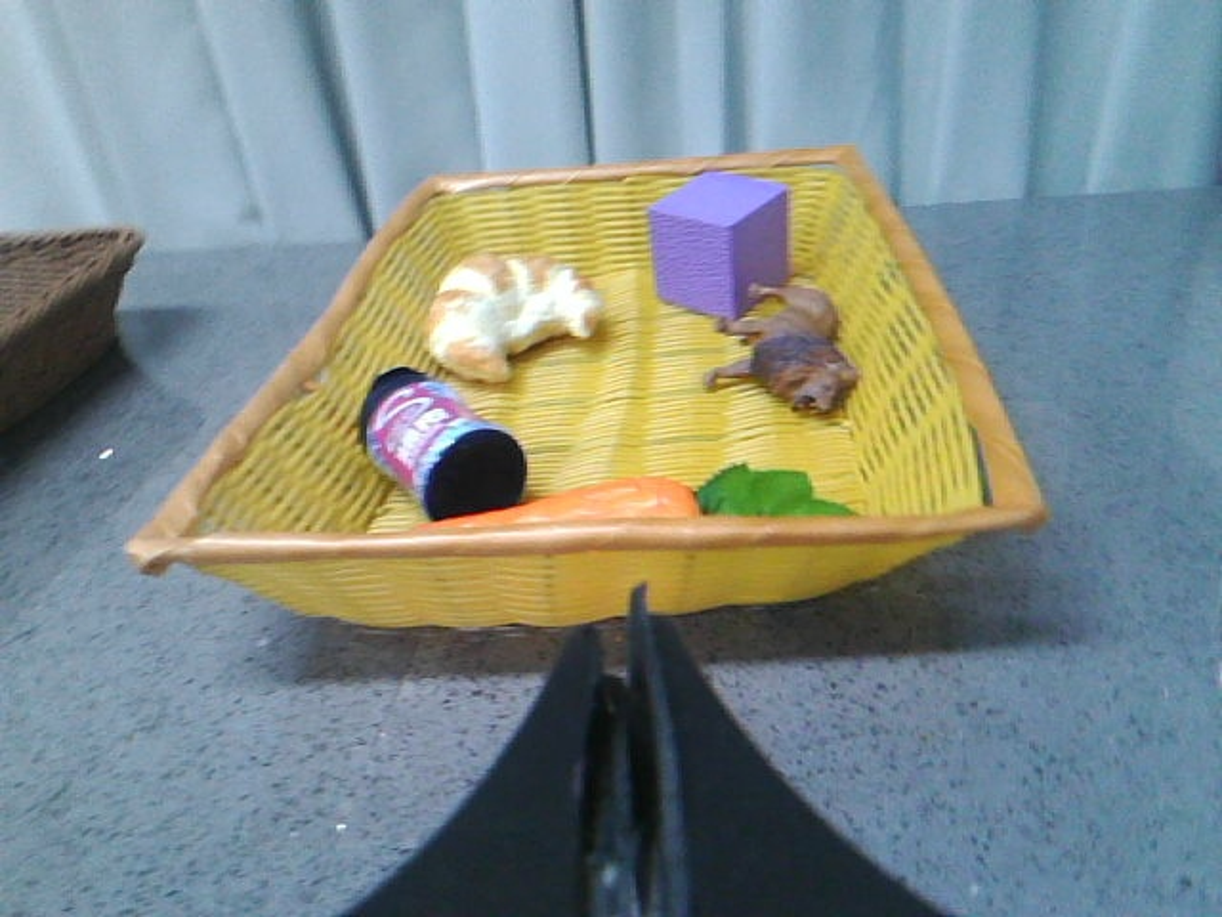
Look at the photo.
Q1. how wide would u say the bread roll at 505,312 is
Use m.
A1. 0.057 m

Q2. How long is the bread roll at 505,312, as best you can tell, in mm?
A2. 95 mm

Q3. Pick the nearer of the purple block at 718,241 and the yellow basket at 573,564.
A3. the yellow basket

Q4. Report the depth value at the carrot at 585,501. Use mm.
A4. 342 mm

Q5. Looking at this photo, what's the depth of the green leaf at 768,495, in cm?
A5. 32.5 cm

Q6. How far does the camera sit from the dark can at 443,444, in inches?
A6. 14.6 in

